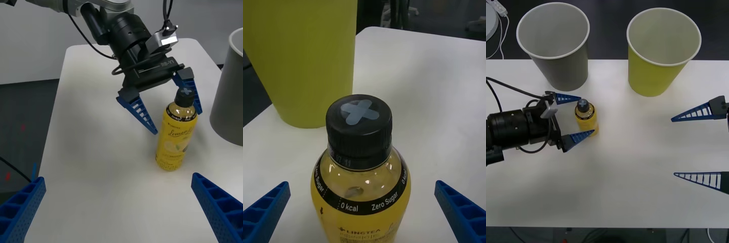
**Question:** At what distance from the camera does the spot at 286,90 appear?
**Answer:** 12.4 in

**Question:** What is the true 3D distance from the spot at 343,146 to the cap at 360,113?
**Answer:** 0.6 in

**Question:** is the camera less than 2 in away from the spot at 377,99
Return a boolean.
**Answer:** False

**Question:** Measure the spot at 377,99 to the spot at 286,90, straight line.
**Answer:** 10.1 in

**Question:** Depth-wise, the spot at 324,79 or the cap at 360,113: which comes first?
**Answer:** The cap at 360,113

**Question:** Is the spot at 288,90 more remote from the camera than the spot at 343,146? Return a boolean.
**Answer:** True

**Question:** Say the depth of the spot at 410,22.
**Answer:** 127.9 in

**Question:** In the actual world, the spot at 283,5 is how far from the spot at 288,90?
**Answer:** 5.0 in

